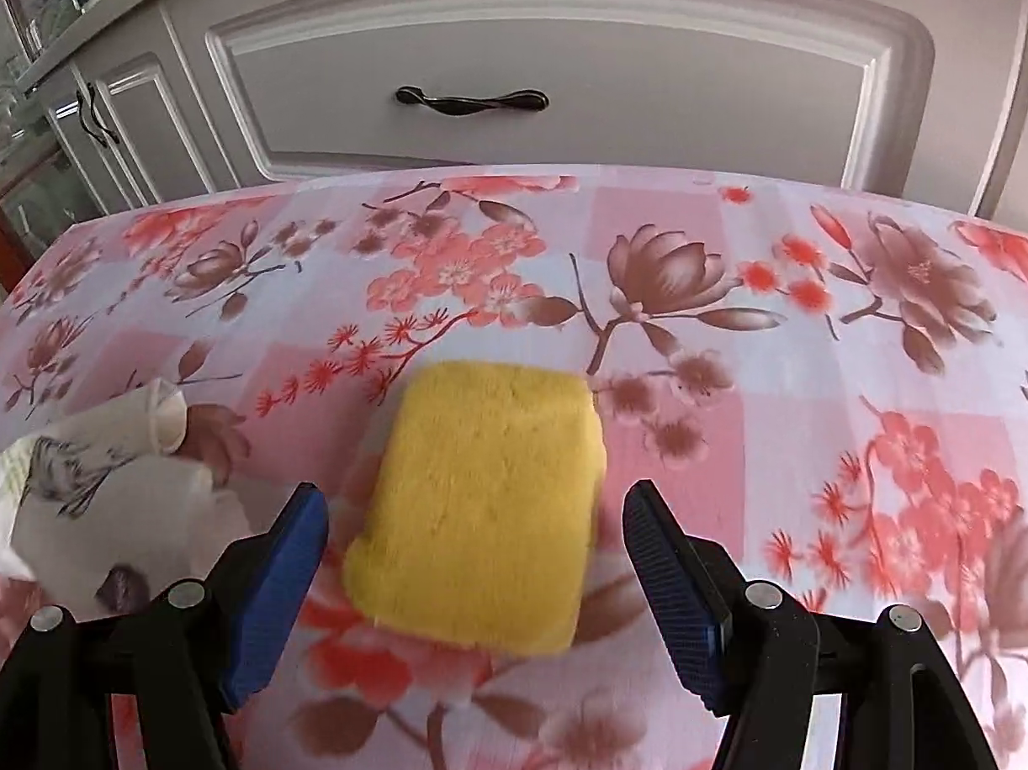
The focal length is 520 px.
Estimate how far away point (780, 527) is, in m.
0.115
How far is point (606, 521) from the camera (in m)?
0.128
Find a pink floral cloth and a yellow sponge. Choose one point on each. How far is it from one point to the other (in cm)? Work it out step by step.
Pink floral cloth: at (891, 401), depth ~ 12.9 cm
Yellow sponge: at (474, 541), depth ~ 10.0 cm
Difference across the image ~ 13.7 cm
Depth difference = 12.9 - 10.0 = 2.9 cm
Straight-line distance = sqrt(difference across the image**2 + depth difference**2) = sqrt(13.7**2 + 2.9**2) = 14.0 cm
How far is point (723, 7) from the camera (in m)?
0.213
